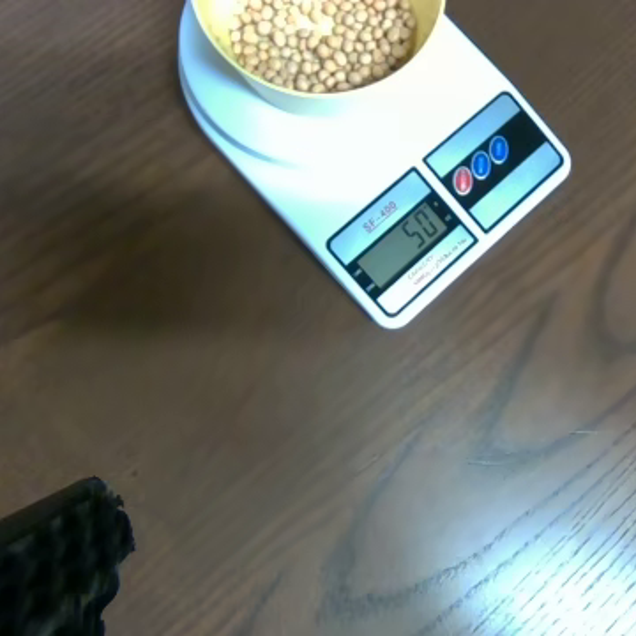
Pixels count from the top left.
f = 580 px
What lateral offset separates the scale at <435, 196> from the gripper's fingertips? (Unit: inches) 0.7 in right.
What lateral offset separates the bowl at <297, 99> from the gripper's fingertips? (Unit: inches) 1.9 in left.
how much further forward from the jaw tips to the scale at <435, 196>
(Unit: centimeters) Approximately 25.1 cm.
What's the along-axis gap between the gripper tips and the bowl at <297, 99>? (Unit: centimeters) Approximately 21.3 cm.
